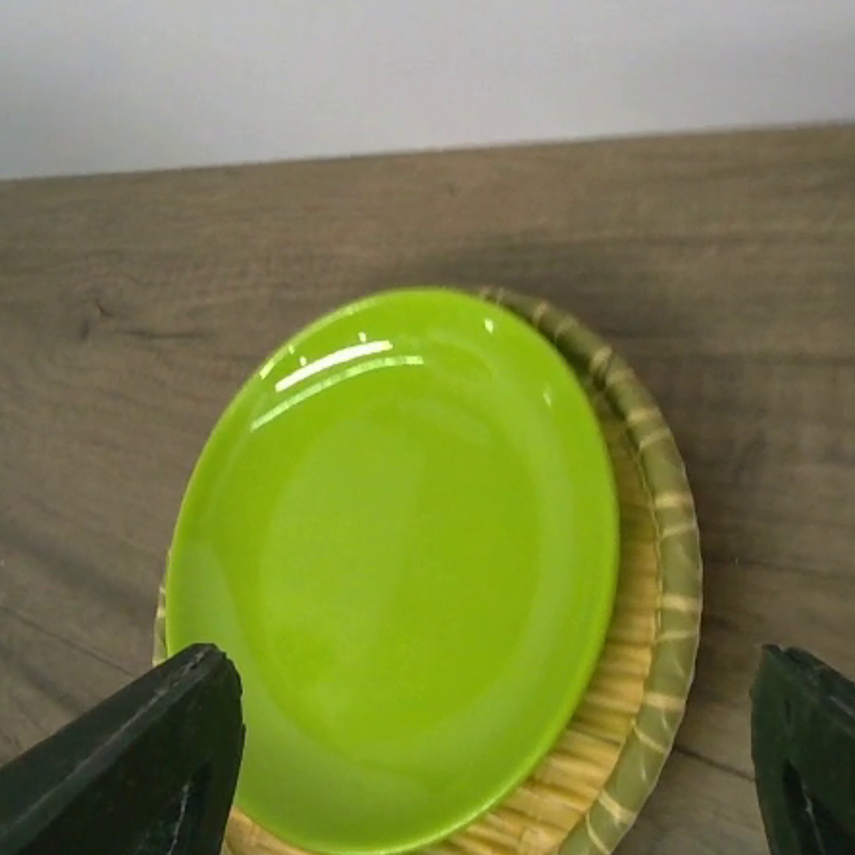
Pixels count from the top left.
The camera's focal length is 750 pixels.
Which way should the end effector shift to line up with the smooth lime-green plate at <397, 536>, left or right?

Left.

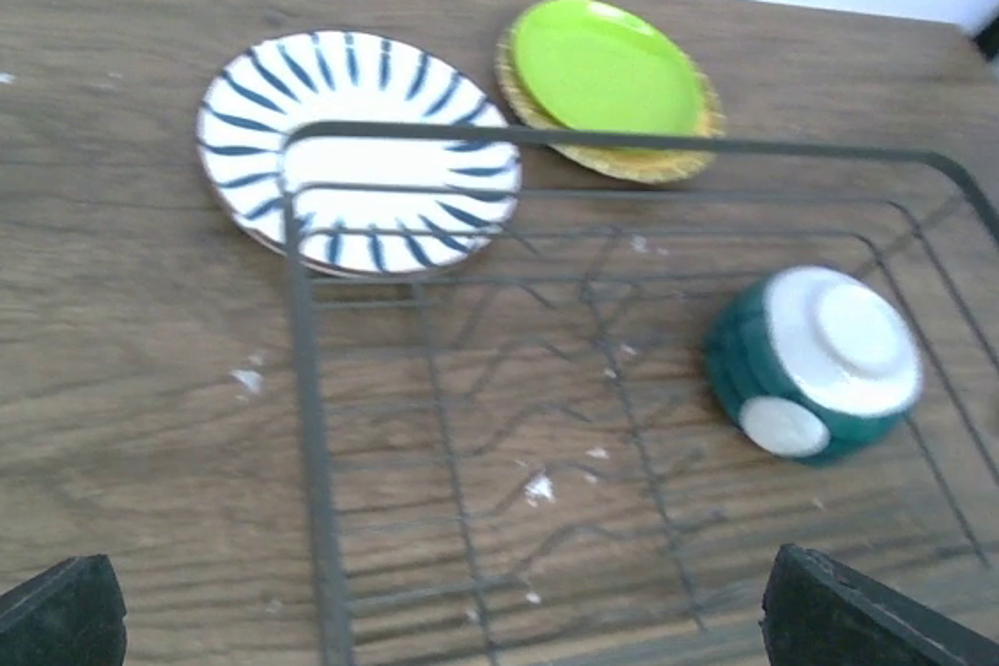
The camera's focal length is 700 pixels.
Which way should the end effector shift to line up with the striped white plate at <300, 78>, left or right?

Left.

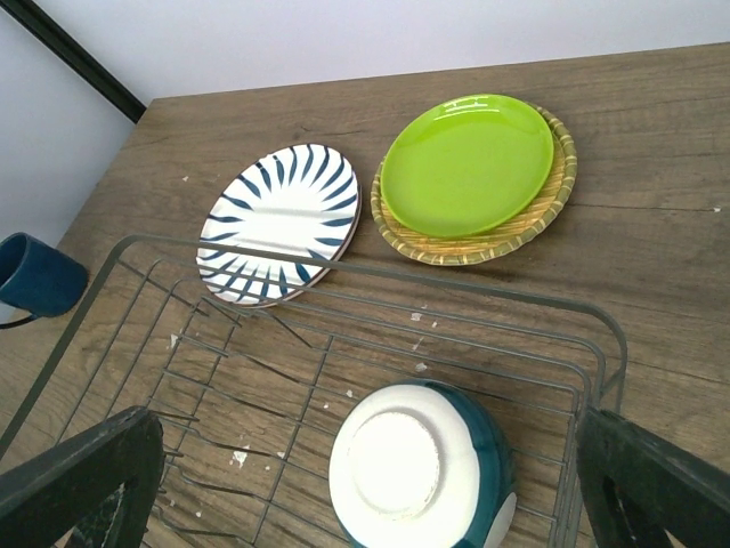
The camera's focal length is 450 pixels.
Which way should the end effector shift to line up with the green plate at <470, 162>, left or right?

Right.

